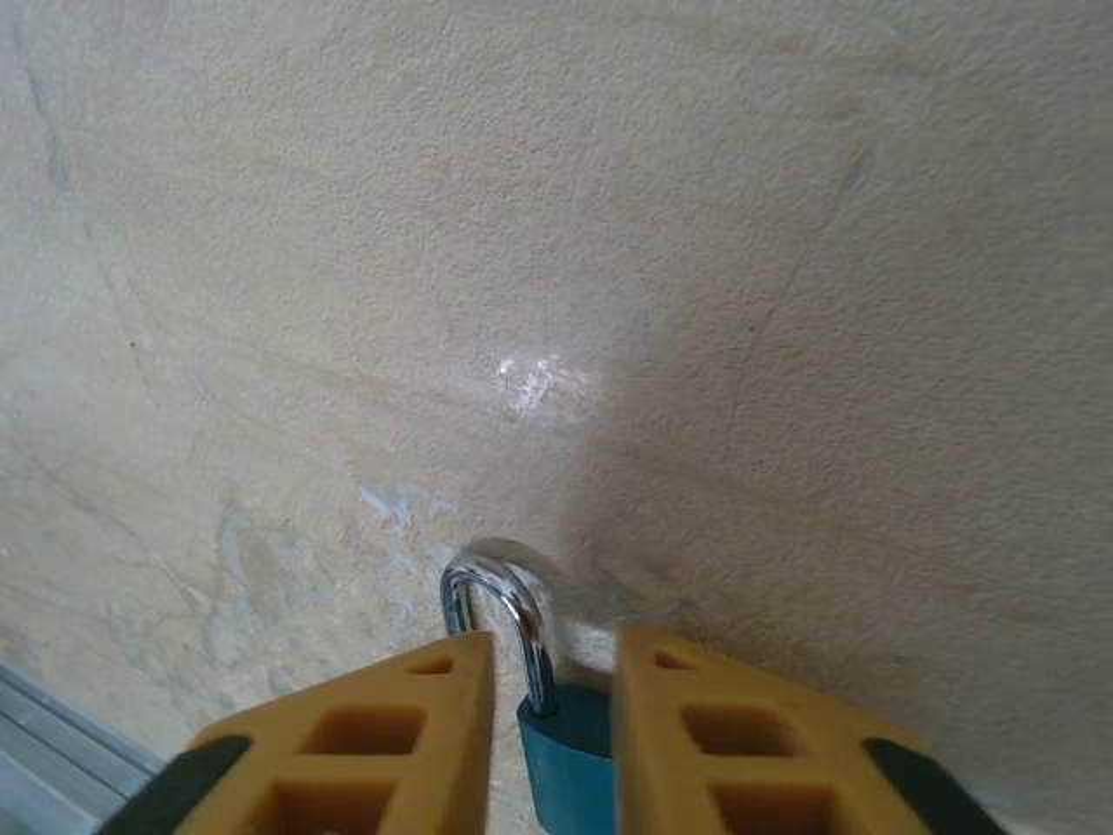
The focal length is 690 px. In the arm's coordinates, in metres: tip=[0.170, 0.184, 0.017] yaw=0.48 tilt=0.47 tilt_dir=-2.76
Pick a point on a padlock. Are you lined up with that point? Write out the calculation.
Padlock: pixel (562, 717)
Spot straight below the gripper: (585, 621)
Error right in the picture ≈ -0.001 m
Error up in the picture ≈ -0.014 m
Picture right, in the arm's axes = (cos(yaw), sin(yaw)) = (cos(0.48), sin(0.48)) = (0.887, 0.462)
Picture up, in the arm's axes = (-sin(yaw), cos(yaw)) = (-0.462, 0.887)
Move = error right · picture right + error up · picture up = -0.001 · (0.887, 0.462) + (-0.014) · (-0.462, 0.887) = (0.006, -0.013) m
Target = tip + move = (0.170, 0.184) + (0.006, -0.013) = (0.176, 0.171) m
Distance to move = √(0.006² + (-0.013)²) = 0.014 m
Lined up (within 0.02 m)? 0.014 < 0.02, so yes
